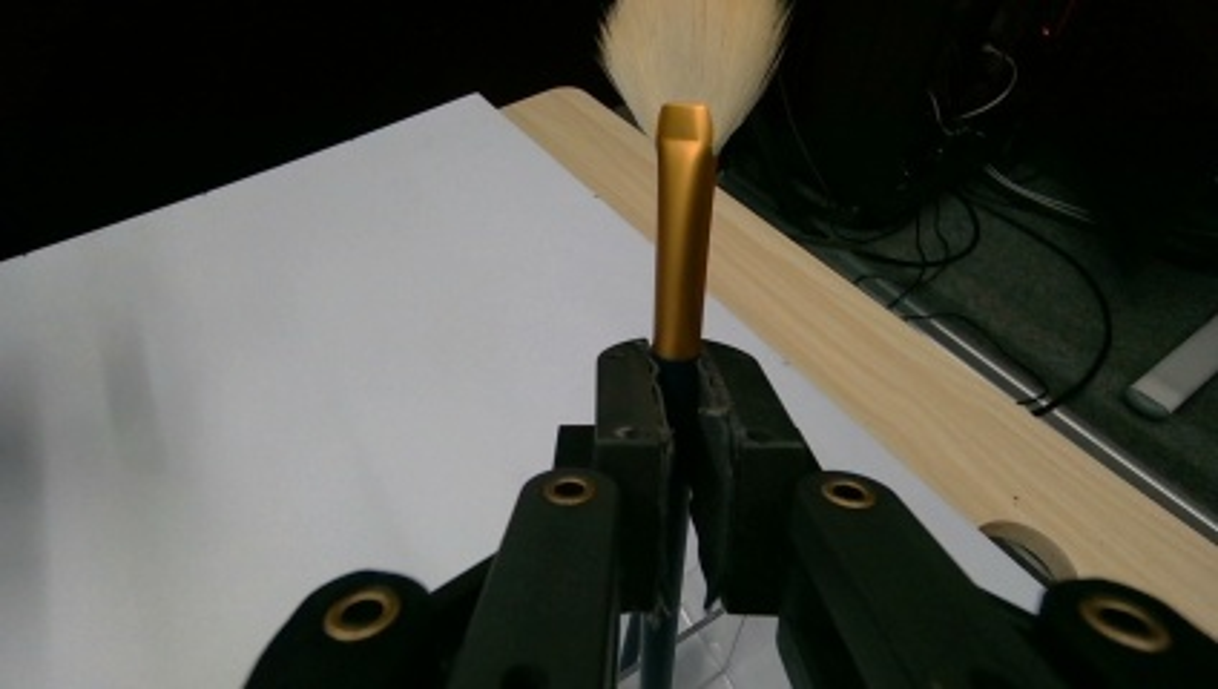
Measured end to end, the gold ferrule is approximately 3.6cm.
In camera coordinates, the gold ferrule has a depth of 8.2cm.
